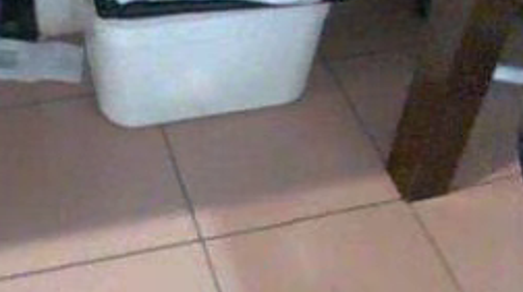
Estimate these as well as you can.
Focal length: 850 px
**Estimate the actual length of the white bin at (162,69). Reply in plain English.**
Best guess, 288 millimetres.

**Where along the depth axis is the white bin at (162,69), counting from the camera? Reply in plain English.**
1061 millimetres or so.

